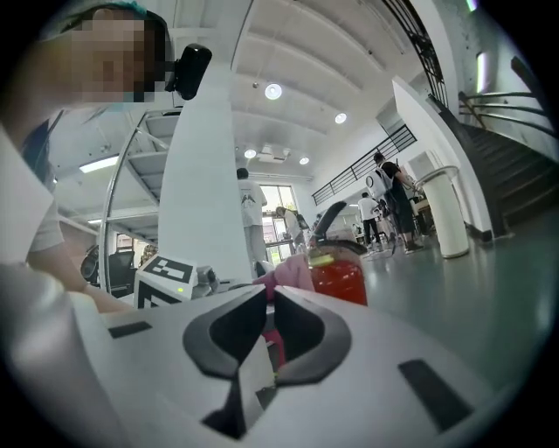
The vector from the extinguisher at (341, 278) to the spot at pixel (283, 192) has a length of 772 centimetres.
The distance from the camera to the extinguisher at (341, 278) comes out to 16 centimetres.
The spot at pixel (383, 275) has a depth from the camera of 115 centimetres.
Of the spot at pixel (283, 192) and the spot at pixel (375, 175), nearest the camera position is the spot at pixel (375, 175).
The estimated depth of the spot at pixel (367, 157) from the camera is 488 centimetres.
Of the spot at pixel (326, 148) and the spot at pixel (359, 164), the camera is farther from the spot at pixel (326, 148).
